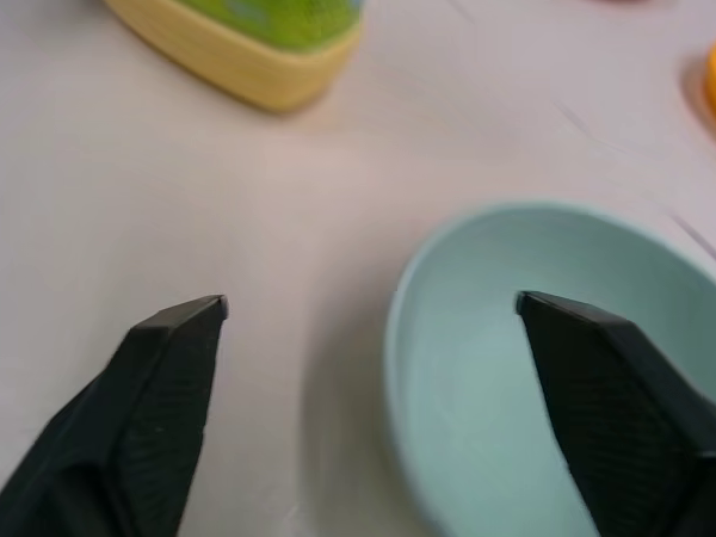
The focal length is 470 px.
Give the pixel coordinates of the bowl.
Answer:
(513, 381)

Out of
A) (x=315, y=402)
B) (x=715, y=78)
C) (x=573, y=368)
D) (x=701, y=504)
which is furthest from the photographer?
(x=715, y=78)

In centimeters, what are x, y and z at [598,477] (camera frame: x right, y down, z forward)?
(3.6, 3.2, 7.1)

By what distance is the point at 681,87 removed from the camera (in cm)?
32.9

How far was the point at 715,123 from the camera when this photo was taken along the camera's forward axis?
314 millimetres

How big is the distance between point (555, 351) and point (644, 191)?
0.736 ft

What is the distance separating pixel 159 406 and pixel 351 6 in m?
0.168

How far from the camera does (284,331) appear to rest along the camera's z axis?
0.512 ft

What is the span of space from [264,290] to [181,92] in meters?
0.102

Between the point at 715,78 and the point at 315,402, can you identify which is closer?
the point at 315,402

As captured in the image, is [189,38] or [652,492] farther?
[189,38]

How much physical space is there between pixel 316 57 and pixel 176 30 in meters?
0.059

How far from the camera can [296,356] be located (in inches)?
5.99

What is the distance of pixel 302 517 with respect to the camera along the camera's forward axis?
130mm

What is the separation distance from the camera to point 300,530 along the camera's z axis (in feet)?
0.420

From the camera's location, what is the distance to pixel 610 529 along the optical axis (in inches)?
2.69

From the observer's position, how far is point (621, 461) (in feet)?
0.216

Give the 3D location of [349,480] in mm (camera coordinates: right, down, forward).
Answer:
(-3, 62, 136)
